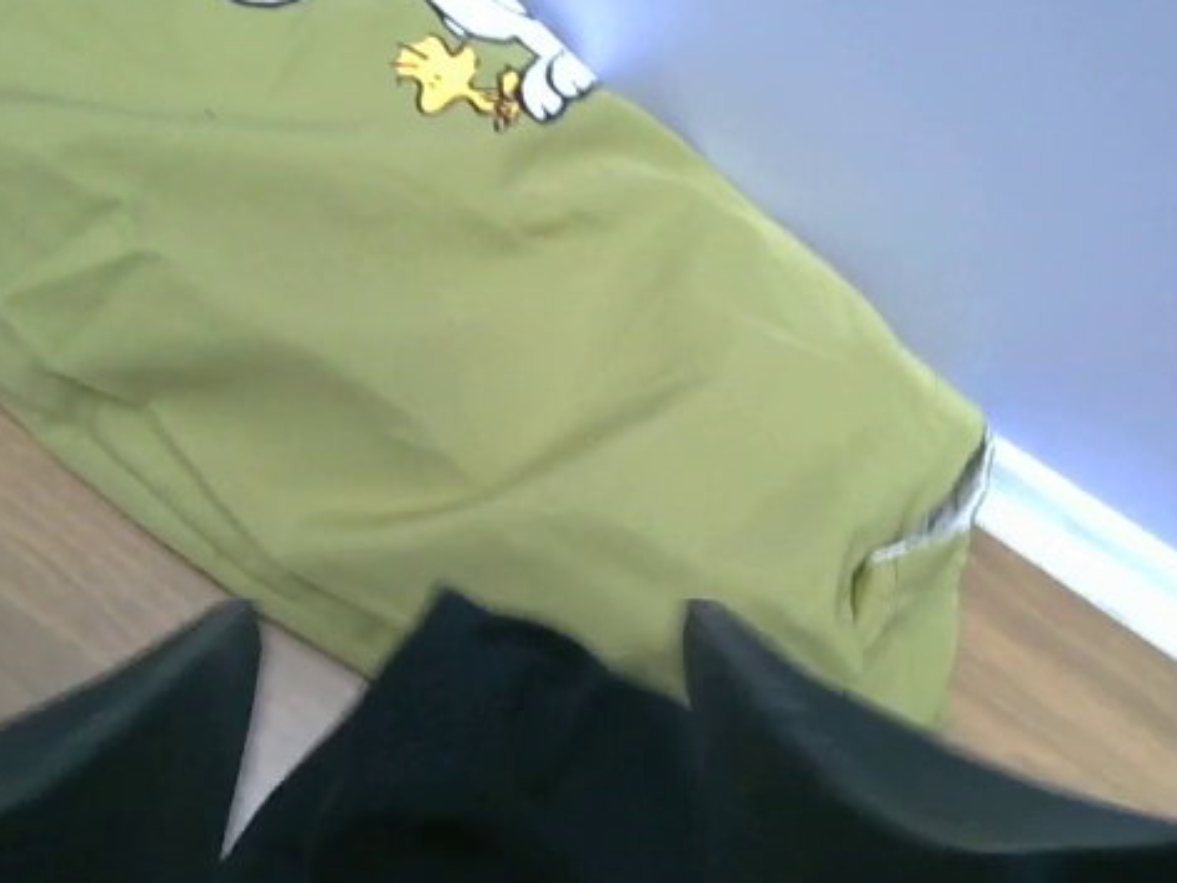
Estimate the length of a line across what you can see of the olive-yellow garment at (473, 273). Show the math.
Real span ≈ 21.5 cm
Opposite edges: (213, 576), (621, 101)
Apparent span = √((621 - 213)² + (576 - 101)²) = 626 px
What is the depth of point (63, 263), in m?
0.288
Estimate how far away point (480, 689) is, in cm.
27.4
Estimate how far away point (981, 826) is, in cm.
6.7
